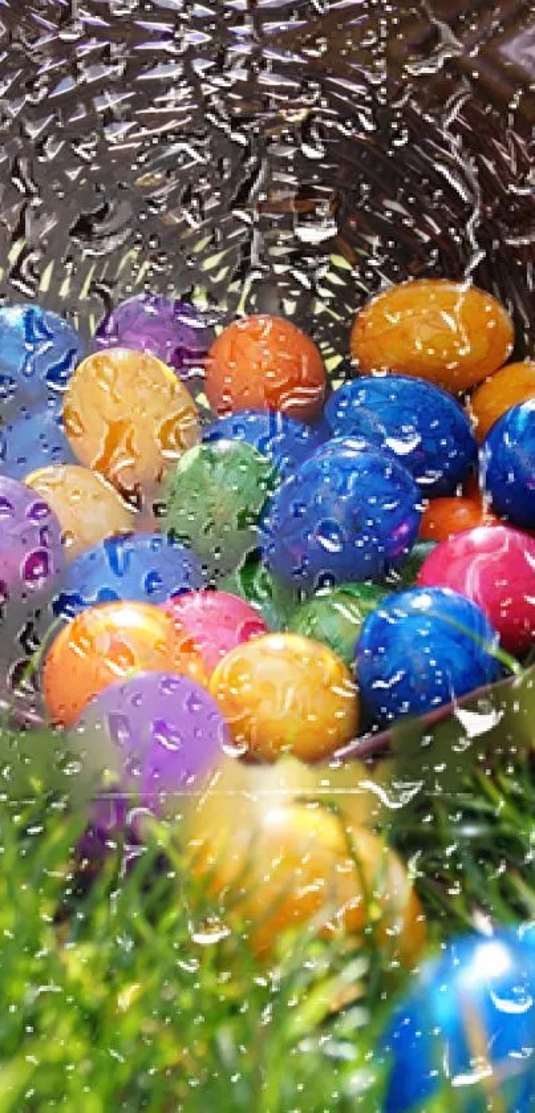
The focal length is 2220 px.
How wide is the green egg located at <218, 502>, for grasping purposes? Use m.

0.05 m.

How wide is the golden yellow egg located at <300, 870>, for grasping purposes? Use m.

0.05 m.

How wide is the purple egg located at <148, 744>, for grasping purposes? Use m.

0.04 m.

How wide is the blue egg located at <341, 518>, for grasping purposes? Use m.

0.04 m.

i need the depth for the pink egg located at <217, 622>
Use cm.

69 cm.

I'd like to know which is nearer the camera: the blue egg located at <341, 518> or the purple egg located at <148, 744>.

The purple egg.

